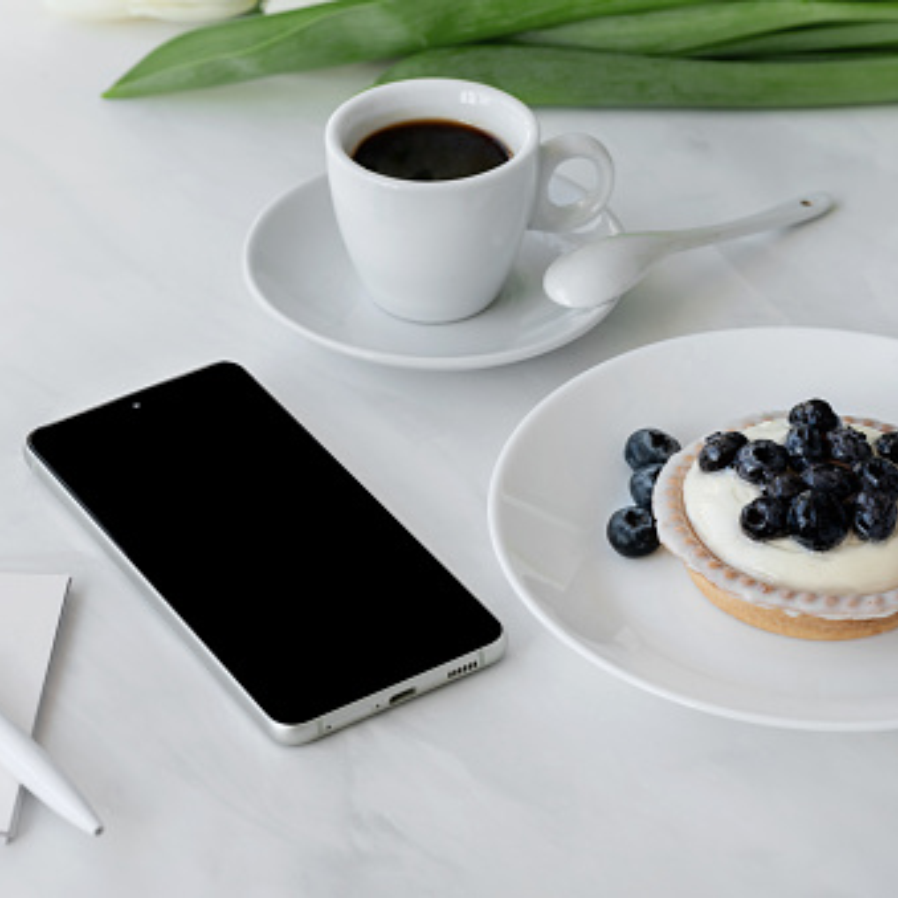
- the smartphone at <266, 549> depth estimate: 30.3 inches.
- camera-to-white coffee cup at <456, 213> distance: 32.4 inches.
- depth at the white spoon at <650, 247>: 33.8 inches.
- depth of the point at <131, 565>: 30.4 inches.
